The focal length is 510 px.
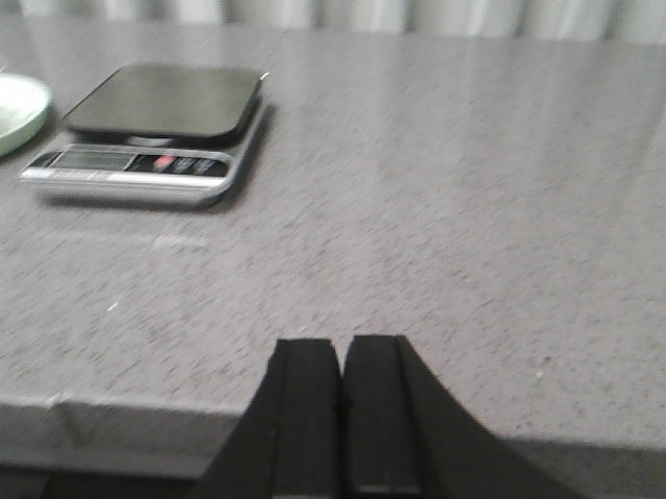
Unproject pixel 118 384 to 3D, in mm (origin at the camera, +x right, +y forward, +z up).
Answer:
(-101, 246, -70)

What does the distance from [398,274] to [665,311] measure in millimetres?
152

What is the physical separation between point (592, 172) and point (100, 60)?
0.55 meters

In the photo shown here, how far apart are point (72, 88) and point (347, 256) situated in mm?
394

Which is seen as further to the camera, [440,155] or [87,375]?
[440,155]

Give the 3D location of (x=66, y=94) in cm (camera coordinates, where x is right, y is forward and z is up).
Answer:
(-27.1, 53.1, 14.7)

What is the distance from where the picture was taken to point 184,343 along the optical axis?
26.6cm

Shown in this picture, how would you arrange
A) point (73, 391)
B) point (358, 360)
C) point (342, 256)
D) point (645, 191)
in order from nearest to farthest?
point (358, 360) → point (73, 391) → point (342, 256) → point (645, 191)

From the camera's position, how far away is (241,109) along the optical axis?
0.42 meters

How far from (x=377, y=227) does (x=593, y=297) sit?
0.14 metres

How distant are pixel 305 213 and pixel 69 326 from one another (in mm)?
165

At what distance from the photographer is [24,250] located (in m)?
0.33

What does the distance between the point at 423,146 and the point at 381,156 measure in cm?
4.4

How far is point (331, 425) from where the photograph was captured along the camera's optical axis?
80 millimetres

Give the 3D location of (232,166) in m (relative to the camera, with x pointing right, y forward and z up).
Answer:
(-0.071, 0.372, 0.051)

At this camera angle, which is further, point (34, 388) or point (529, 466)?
point (34, 388)

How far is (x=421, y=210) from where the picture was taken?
372 millimetres

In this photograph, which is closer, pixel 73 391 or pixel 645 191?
pixel 73 391

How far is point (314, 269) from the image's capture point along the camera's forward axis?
31.5 centimetres

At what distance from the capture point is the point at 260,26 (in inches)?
29.75

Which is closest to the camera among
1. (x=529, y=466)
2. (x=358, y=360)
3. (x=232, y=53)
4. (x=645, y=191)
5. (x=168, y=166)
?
(x=529, y=466)

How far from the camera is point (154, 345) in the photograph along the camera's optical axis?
265mm

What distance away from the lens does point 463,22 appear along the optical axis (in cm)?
73.5
